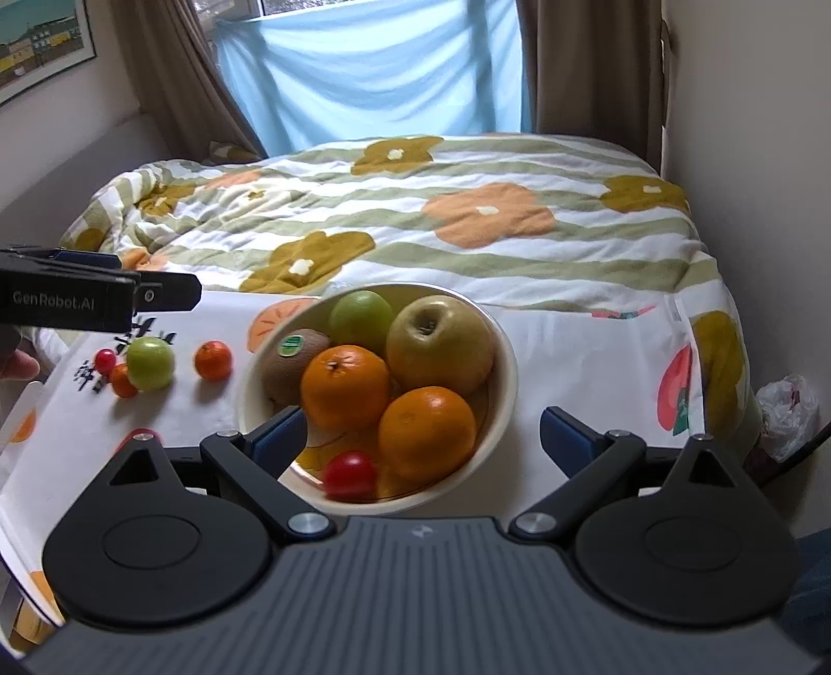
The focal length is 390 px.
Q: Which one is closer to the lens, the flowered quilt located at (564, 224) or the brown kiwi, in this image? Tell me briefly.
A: The brown kiwi, it seems.
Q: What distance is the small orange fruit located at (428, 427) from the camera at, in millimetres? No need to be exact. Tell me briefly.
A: That's 203 millimeters.
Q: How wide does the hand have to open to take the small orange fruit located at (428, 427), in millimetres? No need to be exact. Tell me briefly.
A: That'd be about 55 millimeters.
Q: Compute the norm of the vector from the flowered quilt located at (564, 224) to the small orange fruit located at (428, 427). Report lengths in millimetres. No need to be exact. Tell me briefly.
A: About 668 millimeters.
